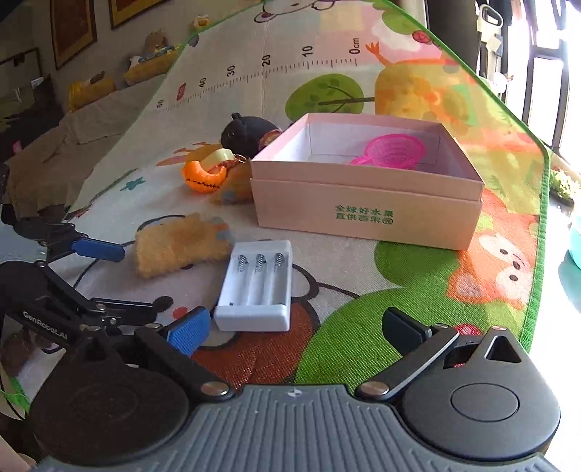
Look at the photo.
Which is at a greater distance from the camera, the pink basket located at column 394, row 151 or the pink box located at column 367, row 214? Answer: the pink basket
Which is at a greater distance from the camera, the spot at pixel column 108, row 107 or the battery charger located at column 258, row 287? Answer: the spot at pixel column 108, row 107
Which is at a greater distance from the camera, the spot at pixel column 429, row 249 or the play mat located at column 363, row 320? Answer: the spot at pixel column 429, row 249
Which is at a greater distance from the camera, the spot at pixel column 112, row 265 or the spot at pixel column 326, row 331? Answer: the spot at pixel column 112, row 265
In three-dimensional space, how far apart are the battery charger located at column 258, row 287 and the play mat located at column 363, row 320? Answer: 75 mm
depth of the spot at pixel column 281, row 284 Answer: 187 mm
